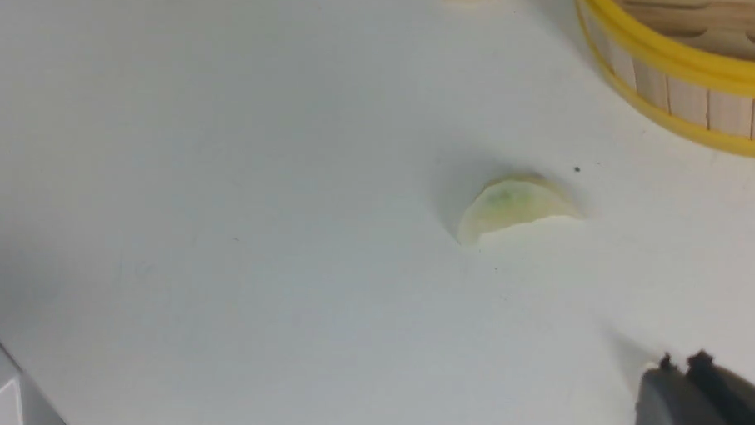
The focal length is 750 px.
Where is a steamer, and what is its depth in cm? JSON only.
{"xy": [722, 69], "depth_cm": 30.3}
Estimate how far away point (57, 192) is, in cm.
52.1
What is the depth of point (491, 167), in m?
0.400
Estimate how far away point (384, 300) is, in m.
0.395
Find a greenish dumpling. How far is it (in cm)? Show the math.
Location: (517, 208)
Endpoints: (461, 217), (564, 190)
Apparent span = √((564 − 461)² + (217 − 190)²) = 106 px
Actual span ≈ 5.3 cm
Depth = focal length × actual span ÷ apparent span = 750 × 5.3 ÷ 106 = 37.5 cm
